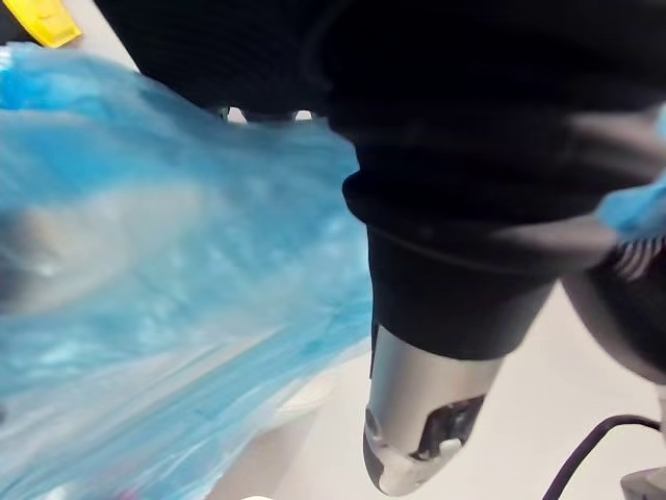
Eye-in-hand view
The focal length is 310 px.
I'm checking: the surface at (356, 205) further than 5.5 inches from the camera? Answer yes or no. no
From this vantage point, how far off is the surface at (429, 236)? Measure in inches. 2.5 inches
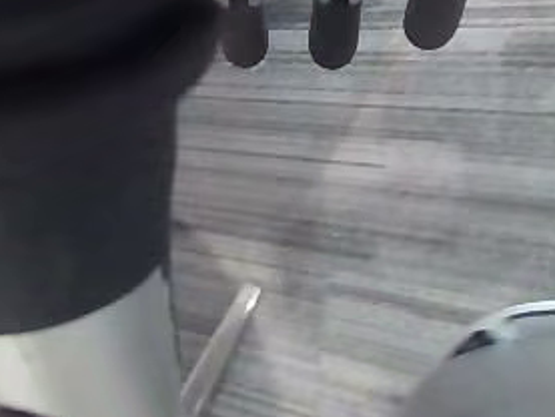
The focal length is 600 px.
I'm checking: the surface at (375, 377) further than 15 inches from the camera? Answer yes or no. yes
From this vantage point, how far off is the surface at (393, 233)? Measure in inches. 25.1 inches
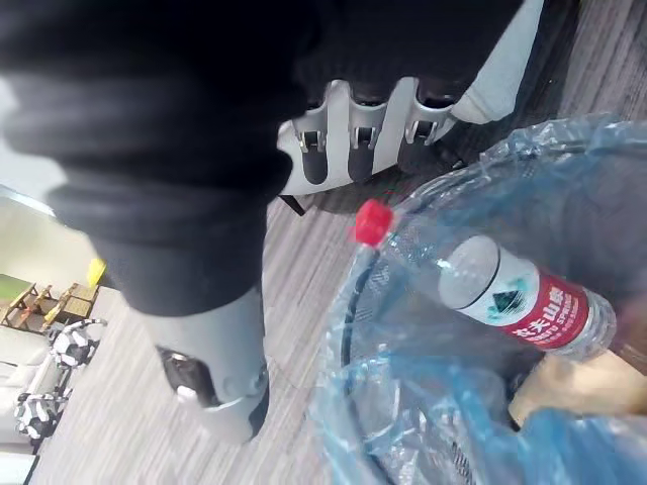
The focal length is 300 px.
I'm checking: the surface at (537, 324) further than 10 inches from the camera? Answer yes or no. no
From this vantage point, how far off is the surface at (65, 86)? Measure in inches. 1.4 inches
